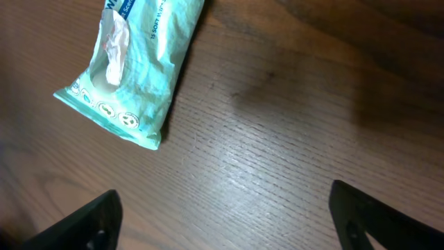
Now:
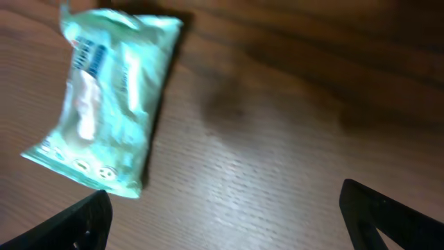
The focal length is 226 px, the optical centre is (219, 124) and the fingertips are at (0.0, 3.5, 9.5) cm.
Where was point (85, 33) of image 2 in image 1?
out of view
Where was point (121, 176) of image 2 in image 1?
[142, 125]
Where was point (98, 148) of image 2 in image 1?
[123, 94]
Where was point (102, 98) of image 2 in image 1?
[131, 42]
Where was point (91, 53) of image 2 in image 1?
out of view
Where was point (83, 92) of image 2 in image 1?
[113, 34]
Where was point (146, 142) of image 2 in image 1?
[170, 95]
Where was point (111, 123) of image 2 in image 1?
[137, 70]
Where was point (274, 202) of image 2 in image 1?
[291, 171]
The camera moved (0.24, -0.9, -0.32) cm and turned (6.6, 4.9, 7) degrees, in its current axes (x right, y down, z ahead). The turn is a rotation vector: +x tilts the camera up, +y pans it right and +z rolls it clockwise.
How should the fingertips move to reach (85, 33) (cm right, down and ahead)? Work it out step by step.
In image 1: out of view, so can't triangulate
Depth ≈ 12.0 cm
Right of the camera = (x - centre x) × depth / focal length = (85 - 219) × 12.0 / 226 = -7.1 cm
Down from the camera = (y - centre y) × depth / focal length = (33 - 124) × 12.0 / 226 = -4.8 cm
Offset = (right, down, depth) - fingertips = (-7.1, -4.8, 12.0) - (0.0, 3.5, 9.5) = (-7.1, -8.3, 2.5) cm
Between the fingers? no
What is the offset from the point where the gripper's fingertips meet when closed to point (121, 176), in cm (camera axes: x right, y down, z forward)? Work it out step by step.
In image 1: (142, 125)
Lens distortion: small
With the camera's turn undone = (142, 125) rotated by (-6.6, -4.9, -7) degrees = (121, 163)
Disparity in y = 163 - 176 = -13 px
Pixels from centre = 163 - 124 = 39 px
Depth = (focal length × move down - pixels from centre × move ahead) / disparity = (226 × (-0.9) - 39 × (-0.32)) / (-13) = (-203.4 - (-12.48)) / (-13) = -190.92 / (-13) = 14.7 cm
Right of the camera = (x - centre x) × depth / focal length = (121 - 219) × 14.7 / 226 = -6.4 cm
Down from the camera = (y - centre y) × depth / focal length = (176 - 124) × 14.7 / 226 = 3.4 cm
Offset = (right, down, depth) - fingertips = (-6.4, 3.4, 14.7) - (0.0, 3.5, 9.5) = (-6.4, -0.1, 5.2) cm
Between the fingers? no
